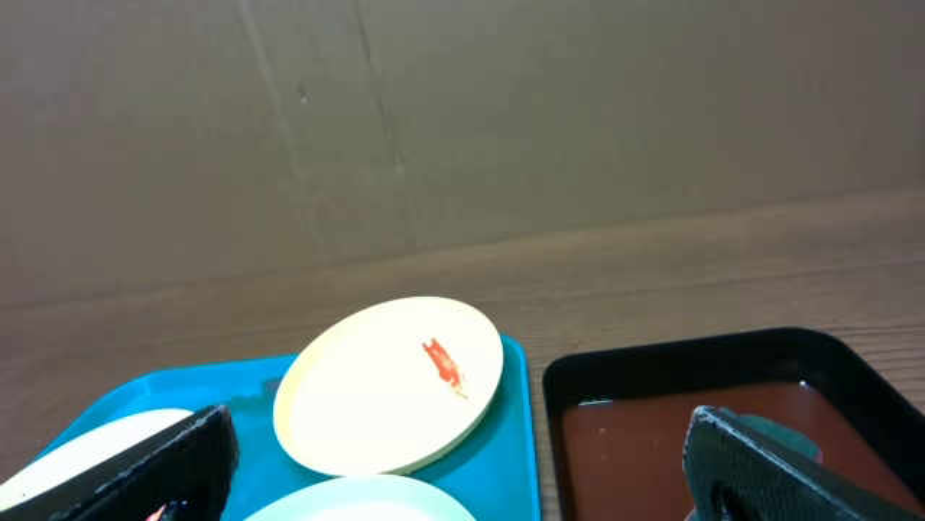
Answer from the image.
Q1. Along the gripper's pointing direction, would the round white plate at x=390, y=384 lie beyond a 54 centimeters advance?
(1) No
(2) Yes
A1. 1

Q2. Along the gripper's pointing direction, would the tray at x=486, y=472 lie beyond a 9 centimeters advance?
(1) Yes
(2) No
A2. 1

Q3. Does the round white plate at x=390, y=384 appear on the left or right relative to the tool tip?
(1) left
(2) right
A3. 1

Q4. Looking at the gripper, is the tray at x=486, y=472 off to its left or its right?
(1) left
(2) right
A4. 2

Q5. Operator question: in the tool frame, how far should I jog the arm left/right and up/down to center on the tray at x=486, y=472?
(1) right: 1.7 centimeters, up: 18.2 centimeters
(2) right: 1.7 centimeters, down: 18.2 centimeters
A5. 2

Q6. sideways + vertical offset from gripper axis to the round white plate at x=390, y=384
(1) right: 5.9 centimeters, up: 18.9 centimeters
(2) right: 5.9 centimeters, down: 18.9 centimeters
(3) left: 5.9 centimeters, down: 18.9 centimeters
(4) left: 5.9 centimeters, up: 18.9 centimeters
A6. 3

